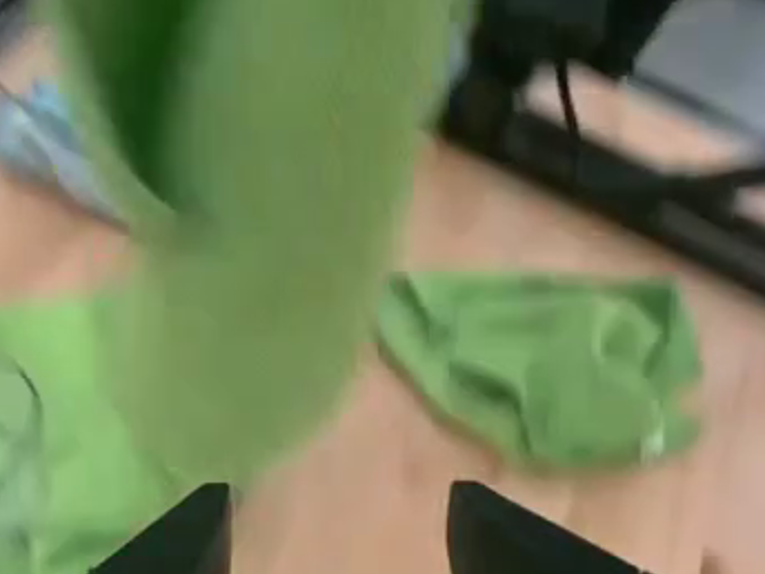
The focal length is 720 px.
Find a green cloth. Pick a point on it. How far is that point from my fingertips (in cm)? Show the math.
Where the fingertips would meet: at (343, 520), depth ≈ 11.0 cm
Green cloth: at (550, 361), depth ≈ 46.7 cm
Ahead = object depth − fingertip depth = 46.7 − 11.0 = 35.7 cm
Right of the fingertips ≈ 16.8 cm
Down from the fingertips ≈ -4.0 cm
Total distance = √(ahead² + right² + down²) = √(35.7² + 16.8² + (-4.0)²) = 39.7 cm
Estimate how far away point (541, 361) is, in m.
0.472
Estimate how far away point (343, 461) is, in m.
0.456
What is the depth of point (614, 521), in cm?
47.2
